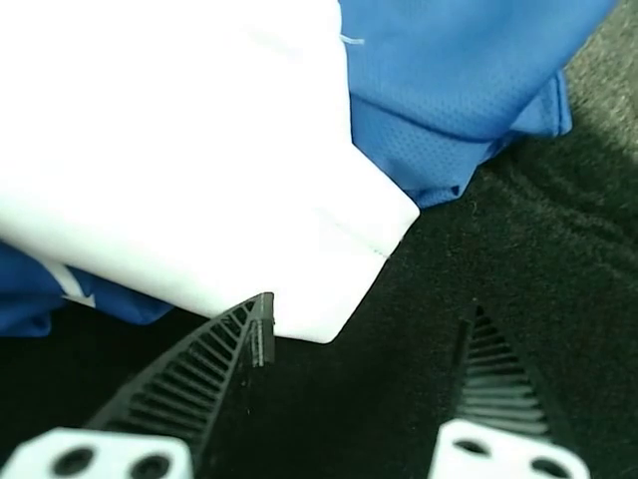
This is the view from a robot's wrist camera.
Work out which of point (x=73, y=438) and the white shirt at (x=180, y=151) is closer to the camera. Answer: point (x=73, y=438)
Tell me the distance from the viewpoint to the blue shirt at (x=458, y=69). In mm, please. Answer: 100
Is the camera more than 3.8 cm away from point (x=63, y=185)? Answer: Yes.
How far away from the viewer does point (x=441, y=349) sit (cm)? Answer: 14.8
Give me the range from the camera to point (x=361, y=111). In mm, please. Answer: 107
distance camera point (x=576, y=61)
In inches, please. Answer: 5.0
